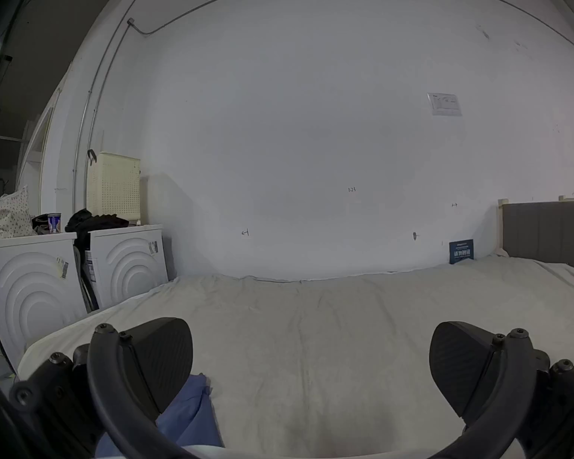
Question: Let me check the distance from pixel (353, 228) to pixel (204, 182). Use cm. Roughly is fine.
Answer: It comes to 99 cm.

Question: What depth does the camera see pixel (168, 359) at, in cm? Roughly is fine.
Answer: 7 cm.

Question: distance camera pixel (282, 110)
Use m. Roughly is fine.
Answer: Looks like 1.17 m.

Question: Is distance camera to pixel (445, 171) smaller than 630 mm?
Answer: Nope

